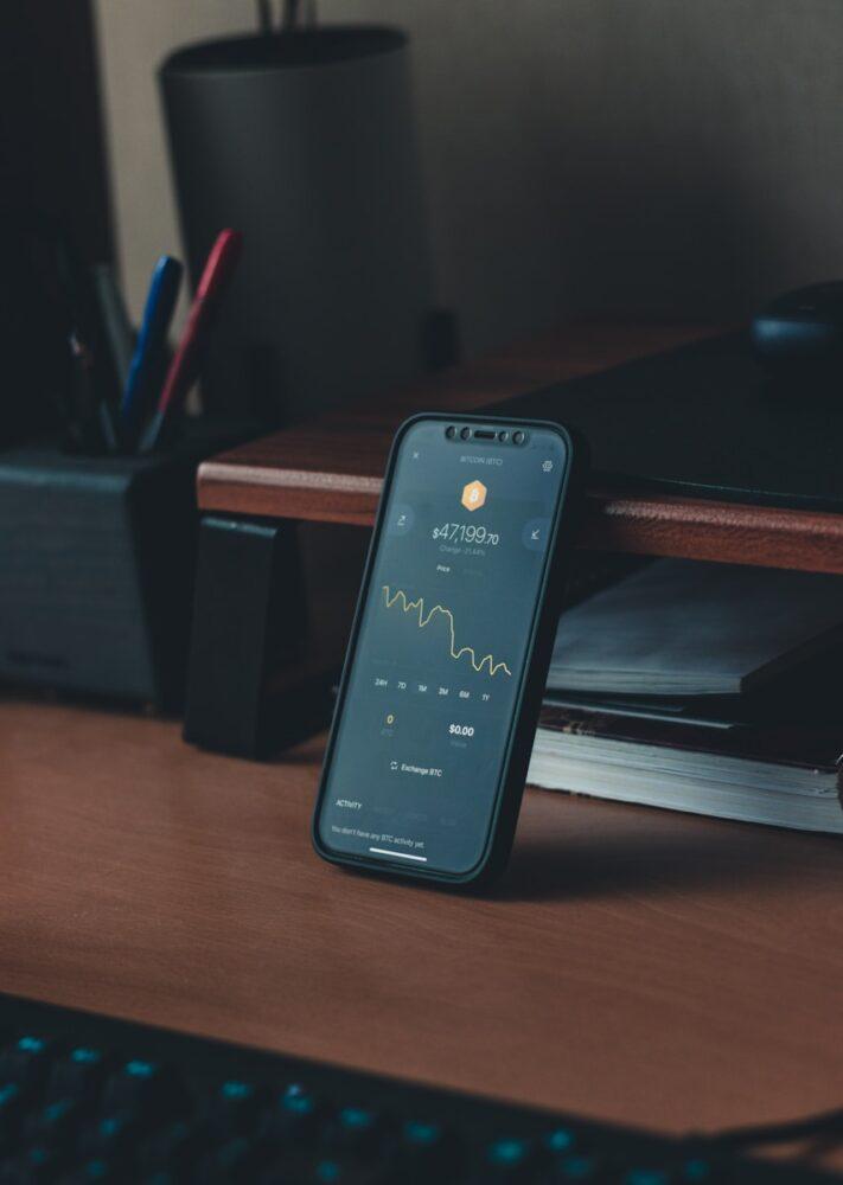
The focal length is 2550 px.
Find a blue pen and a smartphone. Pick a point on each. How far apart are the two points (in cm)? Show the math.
Blue pen: pixel (151, 347), depth ≈ 98.7 cm
Smartphone: pixel (448, 648), depth ≈ 83.3 cm
Offset in the image plane ≈ 16.0 cm
Depth offset = 98.7 − 83.3 = 15.4 cm
Total distance = √(offset in the image plane² + depth offset²) = √(16.0² + 15.4²) = 22.2 cm
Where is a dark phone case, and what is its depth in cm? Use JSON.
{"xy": [531, 676], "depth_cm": 81.4}
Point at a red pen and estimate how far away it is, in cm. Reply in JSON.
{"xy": [195, 334], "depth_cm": 98.4}
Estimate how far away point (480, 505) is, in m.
0.839
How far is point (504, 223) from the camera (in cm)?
121.9
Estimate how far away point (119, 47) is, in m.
1.305
